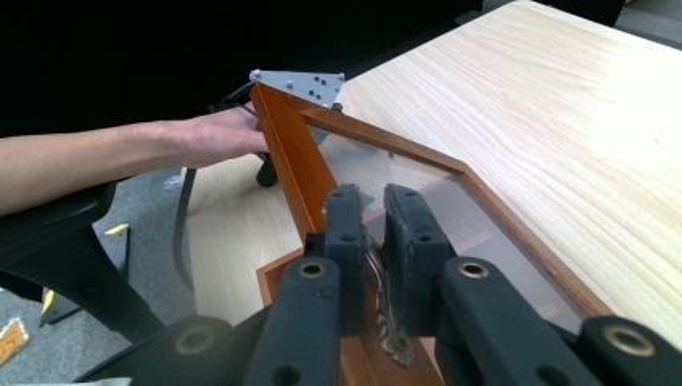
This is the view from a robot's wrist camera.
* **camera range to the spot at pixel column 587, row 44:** 45.2 cm.
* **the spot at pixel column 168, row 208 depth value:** 157.3 cm.
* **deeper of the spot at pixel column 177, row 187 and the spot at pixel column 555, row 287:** The spot at pixel column 177, row 187.
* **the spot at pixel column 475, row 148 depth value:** 39.0 cm.
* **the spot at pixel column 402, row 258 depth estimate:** 8.2 cm.
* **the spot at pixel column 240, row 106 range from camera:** 35.4 cm.
